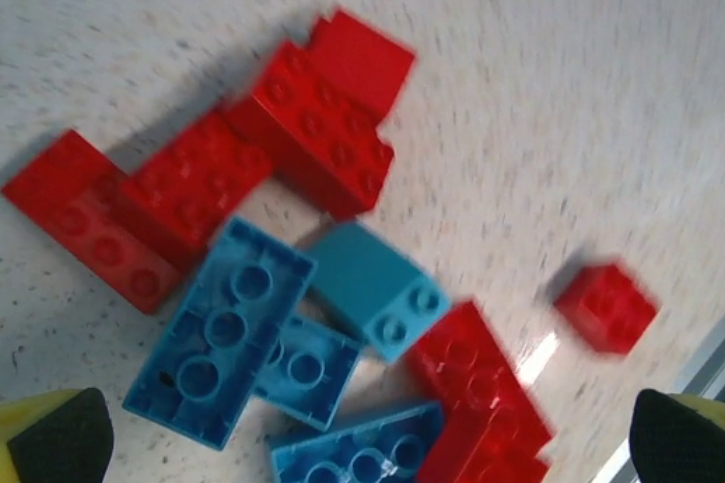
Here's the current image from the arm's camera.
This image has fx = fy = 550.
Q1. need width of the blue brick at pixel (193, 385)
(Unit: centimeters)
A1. 3.1

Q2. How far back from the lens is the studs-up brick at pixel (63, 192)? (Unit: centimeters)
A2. 18.3

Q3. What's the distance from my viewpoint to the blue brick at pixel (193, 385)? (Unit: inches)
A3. 6.3

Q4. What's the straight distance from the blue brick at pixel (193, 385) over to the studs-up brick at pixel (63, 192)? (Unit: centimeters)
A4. 8.0

